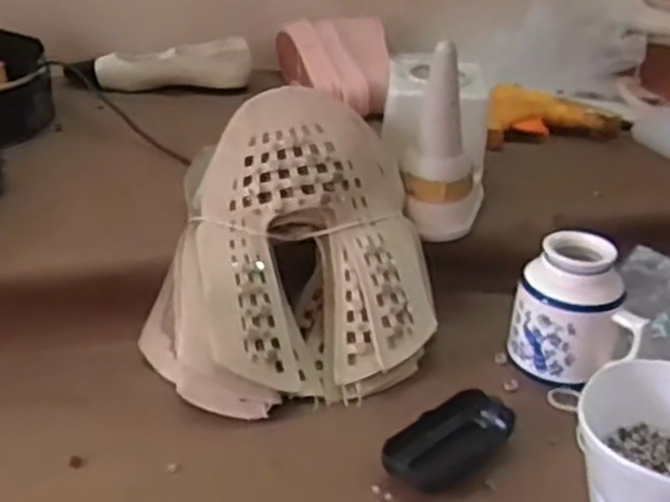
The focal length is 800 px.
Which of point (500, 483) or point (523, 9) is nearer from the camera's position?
point (500, 483)

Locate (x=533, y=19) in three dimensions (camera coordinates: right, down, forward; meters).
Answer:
(0.292, -0.341, 1.182)

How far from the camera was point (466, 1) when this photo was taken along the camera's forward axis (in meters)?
1.209

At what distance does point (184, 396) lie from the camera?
2.096ft

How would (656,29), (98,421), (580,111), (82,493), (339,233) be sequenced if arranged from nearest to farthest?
1. (82,493)
2. (98,421)
3. (339,233)
4. (580,111)
5. (656,29)

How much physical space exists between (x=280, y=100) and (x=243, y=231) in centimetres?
11.5

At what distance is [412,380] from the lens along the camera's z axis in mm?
682

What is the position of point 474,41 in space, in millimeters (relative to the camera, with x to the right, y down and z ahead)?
(213, -322, 1230)

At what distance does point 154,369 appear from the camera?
673mm

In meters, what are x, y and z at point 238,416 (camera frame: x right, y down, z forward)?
(-0.075, 0.129, 0.624)

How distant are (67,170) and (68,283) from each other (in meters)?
0.175

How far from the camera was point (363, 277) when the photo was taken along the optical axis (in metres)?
0.679

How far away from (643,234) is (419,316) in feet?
0.975

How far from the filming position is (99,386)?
0.659 metres

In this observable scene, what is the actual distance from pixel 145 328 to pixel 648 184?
54.3cm

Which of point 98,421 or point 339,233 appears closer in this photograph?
point 98,421

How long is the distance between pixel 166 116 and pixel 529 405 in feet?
1.782

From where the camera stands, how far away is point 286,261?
0.859 meters

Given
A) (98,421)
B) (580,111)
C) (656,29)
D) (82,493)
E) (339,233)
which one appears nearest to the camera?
(82,493)

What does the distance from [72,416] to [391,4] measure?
848 millimetres

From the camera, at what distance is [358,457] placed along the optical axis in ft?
1.958

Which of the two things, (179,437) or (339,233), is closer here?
(179,437)

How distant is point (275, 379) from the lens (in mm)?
626
